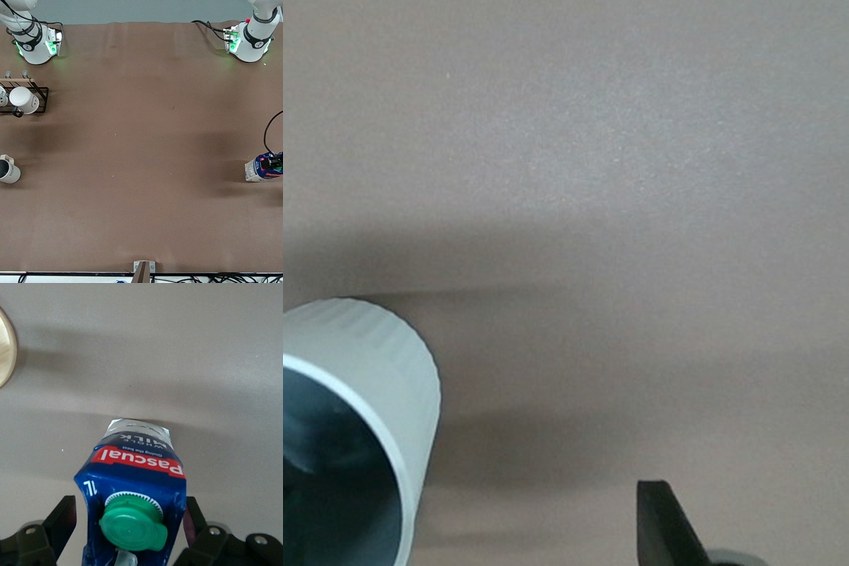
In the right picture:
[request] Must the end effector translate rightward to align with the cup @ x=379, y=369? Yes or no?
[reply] no
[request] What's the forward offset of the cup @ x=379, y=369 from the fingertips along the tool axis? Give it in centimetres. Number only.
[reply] 2.0
